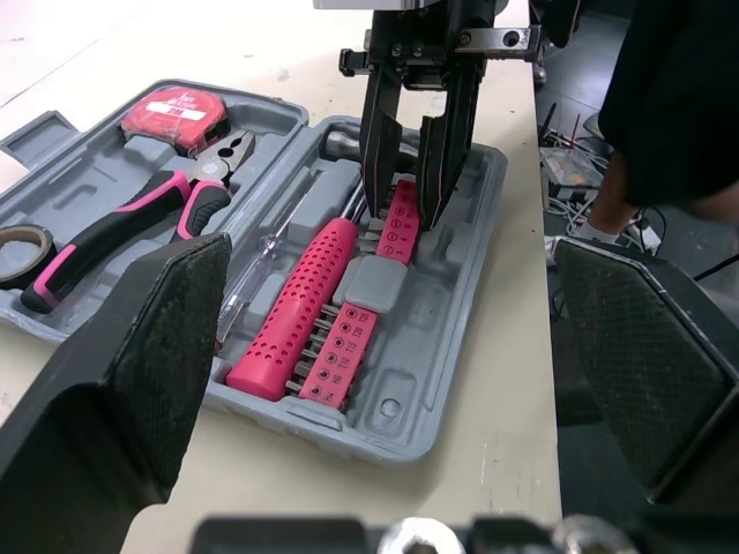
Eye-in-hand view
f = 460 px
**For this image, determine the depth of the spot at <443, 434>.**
185 millimeters

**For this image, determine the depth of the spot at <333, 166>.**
271 millimeters

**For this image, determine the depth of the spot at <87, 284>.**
215 millimeters

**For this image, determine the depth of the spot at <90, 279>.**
216 millimeters

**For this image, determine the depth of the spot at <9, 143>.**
238 millimeters

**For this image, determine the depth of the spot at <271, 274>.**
222 millimeters

